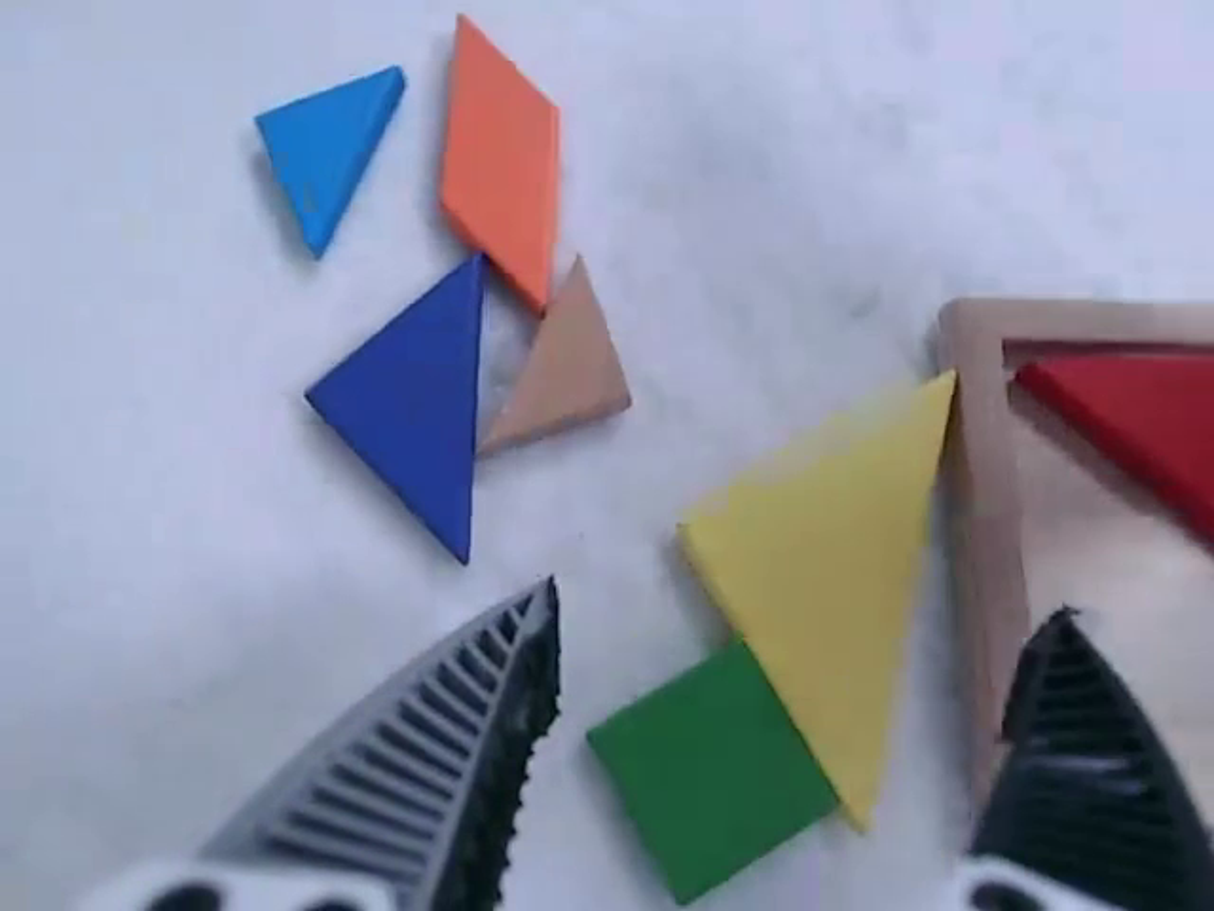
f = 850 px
A grasp on the green square at (714, 769) requires a jaw opening of about 3.6 cm.
In the real scene, the green square at (714, 769) and the yellow triangle at (835, 551) are separated by 5.0 cm, point to point.
Relative to the camera, the green square at (714, 769) sits at a depth of 16.4 cm.
The distance between the lens and the orange parallelogram at (503, 162) is 18.5 cm.
The yellow triangle at (835, 551) appears at a camera distance of 17.7 cm.
